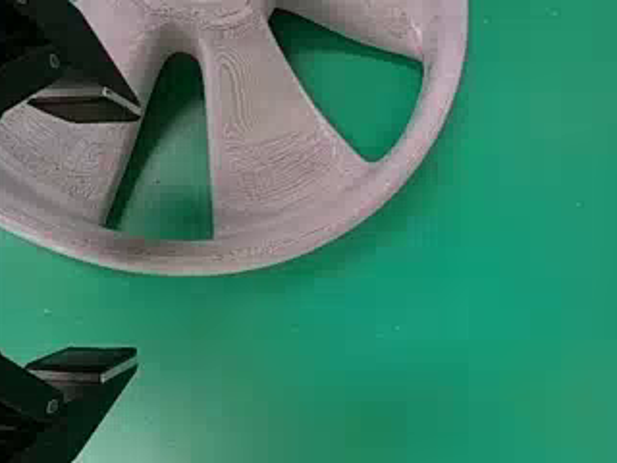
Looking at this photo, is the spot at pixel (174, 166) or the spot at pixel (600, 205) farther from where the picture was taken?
The spot at pixel (600, 205)
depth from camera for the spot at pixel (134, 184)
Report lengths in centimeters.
23.6 centimetres
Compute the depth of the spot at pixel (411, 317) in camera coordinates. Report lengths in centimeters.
26.5 centimetres
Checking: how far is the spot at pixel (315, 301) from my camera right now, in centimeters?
25.2 centimetres
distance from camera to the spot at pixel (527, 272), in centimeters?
28.6 centimetres
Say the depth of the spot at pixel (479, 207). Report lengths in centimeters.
28.0 centimetres
